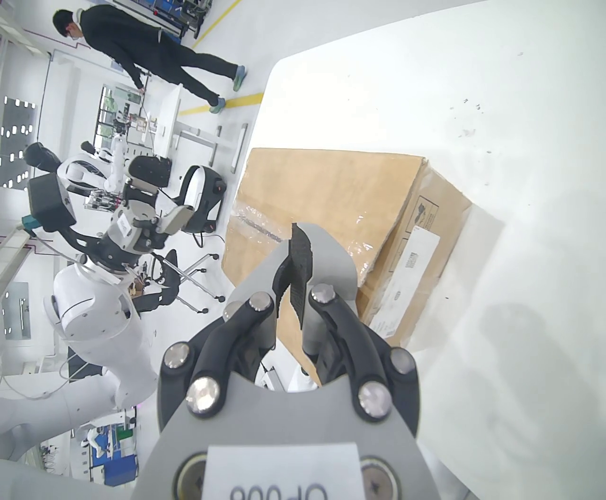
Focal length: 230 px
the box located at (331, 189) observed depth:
0.244 meters
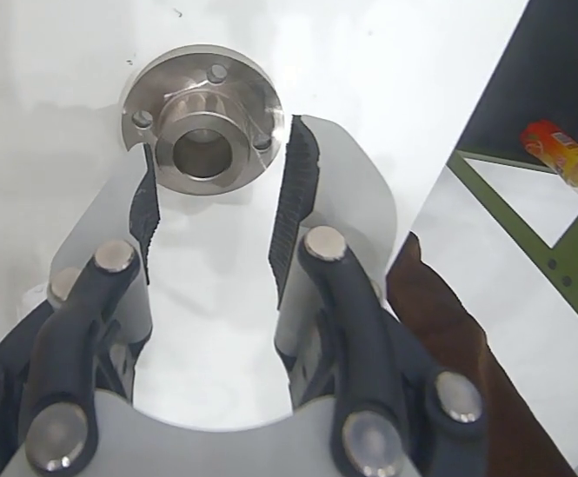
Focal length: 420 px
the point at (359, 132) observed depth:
0.153 meters
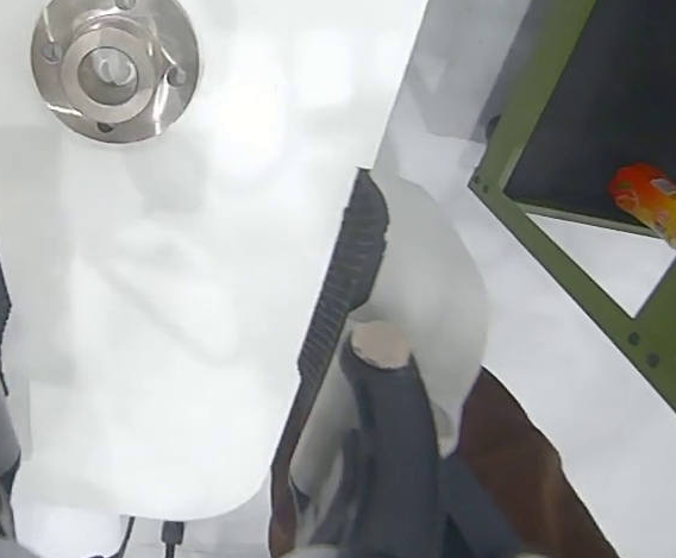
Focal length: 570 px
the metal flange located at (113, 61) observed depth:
0.162 meters
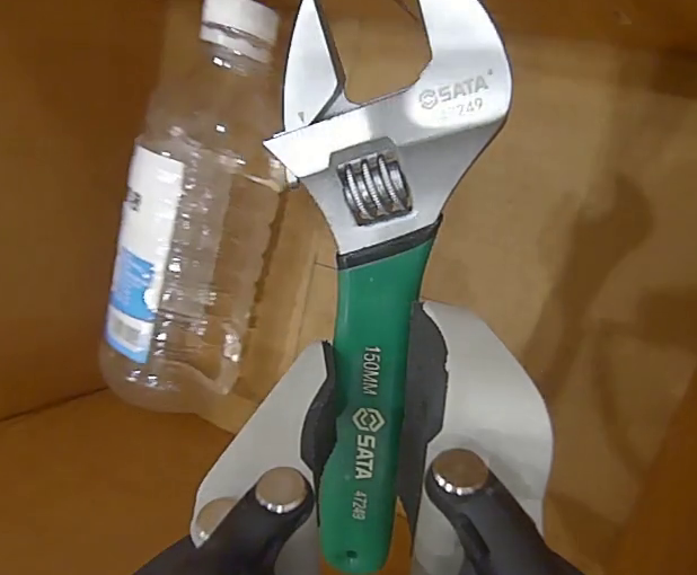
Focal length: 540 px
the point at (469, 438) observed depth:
0.089 meters
